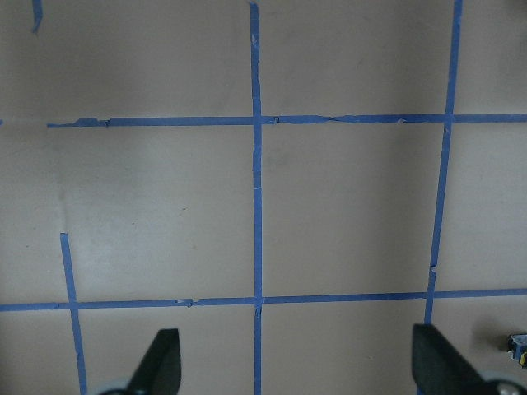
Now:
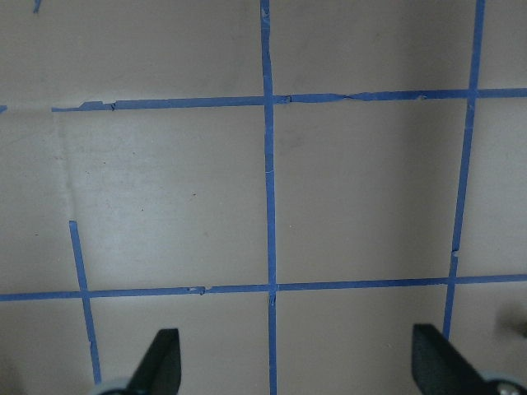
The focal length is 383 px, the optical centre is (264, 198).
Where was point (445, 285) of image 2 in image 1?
[424, 300]
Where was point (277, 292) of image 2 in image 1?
[263, 305]
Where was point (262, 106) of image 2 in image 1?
[251, 126]
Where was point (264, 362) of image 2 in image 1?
[249, 374]
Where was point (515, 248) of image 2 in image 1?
[490, 265]
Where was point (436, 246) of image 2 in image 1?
[415, 262]
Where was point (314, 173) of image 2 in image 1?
[300, 190]
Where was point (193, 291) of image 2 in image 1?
[181, 304]
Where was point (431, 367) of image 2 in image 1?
on the gripper
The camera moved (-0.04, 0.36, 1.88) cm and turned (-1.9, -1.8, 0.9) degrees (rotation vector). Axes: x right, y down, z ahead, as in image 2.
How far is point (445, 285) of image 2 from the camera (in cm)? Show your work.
Match in image 1: (424, 300)
Lens distortion: small
Corrected for the turn = (424, 300) rotated by (1.9, 1.8, -0.9) degrees = (438, 285)
Disparity in x = 438 − 445 = -7 px, too small to triangulate
Depth by eye ≈ 51.1 cm
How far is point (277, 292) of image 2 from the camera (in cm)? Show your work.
Match in image 1: (263, 305)
Lens distortion: small
Corrected for the turn = (263, 305) rotated by (1.9, 1.8, -0.9) degrees = (277, 291)
Disparity in y = 291 − 292 = -1 px, too small to triangulate
Depth by eye ≈ 50.6 cm
